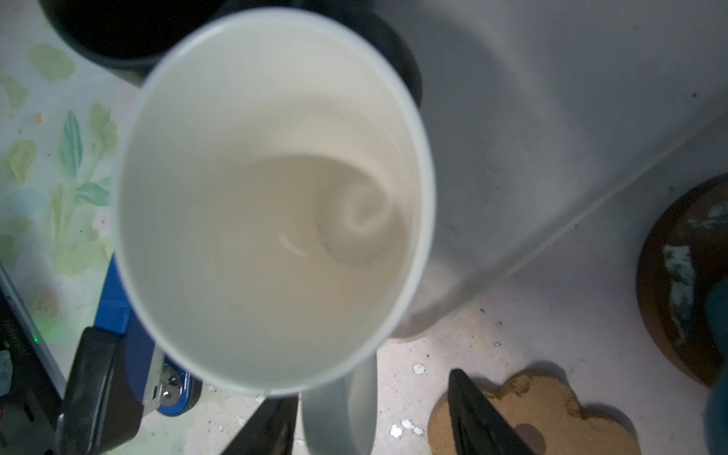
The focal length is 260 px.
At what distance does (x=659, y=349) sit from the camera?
0.437 ft

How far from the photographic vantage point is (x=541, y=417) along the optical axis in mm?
141

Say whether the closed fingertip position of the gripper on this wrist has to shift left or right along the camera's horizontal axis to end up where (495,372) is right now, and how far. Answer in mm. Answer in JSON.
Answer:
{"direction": "right", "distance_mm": 73}

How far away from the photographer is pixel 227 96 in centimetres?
6.6

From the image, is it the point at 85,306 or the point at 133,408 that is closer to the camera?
the point at 133,408

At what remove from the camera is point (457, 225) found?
15.0 centimetres

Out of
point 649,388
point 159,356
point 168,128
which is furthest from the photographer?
point 159,356

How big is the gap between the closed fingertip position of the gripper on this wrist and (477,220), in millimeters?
102

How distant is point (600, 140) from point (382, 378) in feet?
0.574

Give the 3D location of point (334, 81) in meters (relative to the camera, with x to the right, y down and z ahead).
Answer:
(-0.009, -0.037, 0.064)

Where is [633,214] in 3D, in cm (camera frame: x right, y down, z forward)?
(13.8, -1.2, 13.4)

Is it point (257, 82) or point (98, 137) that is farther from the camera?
point (98, 137)

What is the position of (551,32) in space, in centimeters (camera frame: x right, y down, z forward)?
(9.7, -10.4, 13.8)

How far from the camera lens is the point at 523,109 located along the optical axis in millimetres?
142

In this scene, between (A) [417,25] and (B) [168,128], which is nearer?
(B) [168,128]

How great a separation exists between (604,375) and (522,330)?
4.6 cm

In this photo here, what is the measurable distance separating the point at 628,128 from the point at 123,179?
0.684 feet

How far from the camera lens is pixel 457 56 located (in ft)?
0.483

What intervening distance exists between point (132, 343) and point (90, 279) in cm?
11.3

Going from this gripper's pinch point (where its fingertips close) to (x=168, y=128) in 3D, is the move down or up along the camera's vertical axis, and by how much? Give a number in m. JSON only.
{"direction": "up", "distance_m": 0.075}

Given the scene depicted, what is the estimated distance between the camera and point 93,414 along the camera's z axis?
0.427 feet

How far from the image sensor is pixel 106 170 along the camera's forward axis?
19.7cm

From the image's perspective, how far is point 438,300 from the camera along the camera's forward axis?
15.3cm

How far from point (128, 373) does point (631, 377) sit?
0.273 meters

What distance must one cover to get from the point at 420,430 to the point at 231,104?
182 mm

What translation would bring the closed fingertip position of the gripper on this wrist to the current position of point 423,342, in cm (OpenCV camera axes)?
(3.3, 0.9, 6.1)

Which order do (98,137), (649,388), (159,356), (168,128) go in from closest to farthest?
1. (168,128)
2. (649,388)
3. (159,356)
4. (98,137)
